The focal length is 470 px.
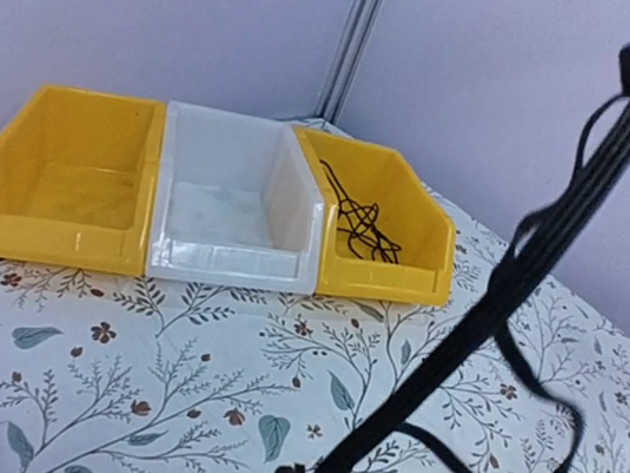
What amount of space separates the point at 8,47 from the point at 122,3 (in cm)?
12.4

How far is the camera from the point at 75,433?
0.706 feet

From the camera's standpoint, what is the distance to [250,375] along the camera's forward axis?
0.292 metres

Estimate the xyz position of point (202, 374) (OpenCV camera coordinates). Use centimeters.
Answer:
(-7.0, 8.6, 28.0)

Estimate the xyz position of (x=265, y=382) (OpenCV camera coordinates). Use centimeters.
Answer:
(-3.1, 9.3, 29.1)

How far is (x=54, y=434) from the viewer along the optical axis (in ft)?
0.686

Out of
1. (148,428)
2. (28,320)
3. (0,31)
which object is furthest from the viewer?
(0,31)

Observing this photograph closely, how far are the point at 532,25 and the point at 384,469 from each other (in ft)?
1.869

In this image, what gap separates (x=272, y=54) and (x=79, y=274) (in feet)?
1.427

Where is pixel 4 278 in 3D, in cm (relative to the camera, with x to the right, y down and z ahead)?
(-21.4, 2.8, 27.7)

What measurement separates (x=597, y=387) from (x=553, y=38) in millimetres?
435

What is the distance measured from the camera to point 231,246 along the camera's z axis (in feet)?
1.038

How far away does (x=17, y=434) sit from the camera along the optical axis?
20.0 centimetres

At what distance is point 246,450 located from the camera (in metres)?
0.246

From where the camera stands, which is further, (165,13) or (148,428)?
(165,13)

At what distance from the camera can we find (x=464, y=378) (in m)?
0.354

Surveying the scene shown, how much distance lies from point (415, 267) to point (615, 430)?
25.3 cm

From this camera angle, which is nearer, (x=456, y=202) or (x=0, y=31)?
(x=0, y=31)

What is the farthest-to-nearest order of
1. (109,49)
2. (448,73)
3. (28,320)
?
(448,73) → (109,49) → (28,320)

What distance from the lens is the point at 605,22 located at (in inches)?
18.98

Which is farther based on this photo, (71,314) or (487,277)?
(487,277)

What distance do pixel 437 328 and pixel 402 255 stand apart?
76mm

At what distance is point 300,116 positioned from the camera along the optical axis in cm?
75.5
